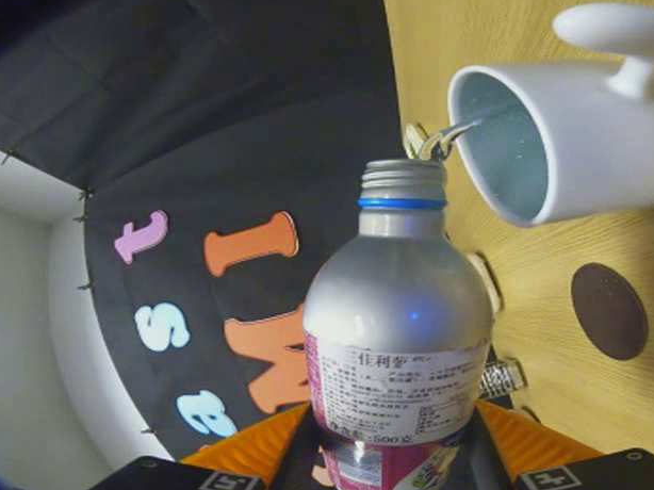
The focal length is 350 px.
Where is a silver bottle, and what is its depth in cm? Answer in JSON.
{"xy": [396, 305], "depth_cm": 9.1}
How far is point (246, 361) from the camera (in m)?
0.89
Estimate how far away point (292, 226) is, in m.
0.87
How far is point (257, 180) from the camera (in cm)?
84.6
